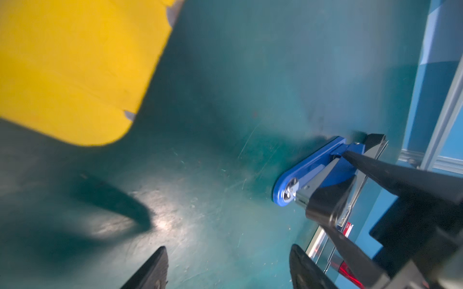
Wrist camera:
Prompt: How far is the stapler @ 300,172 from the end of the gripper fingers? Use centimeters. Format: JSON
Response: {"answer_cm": 13}

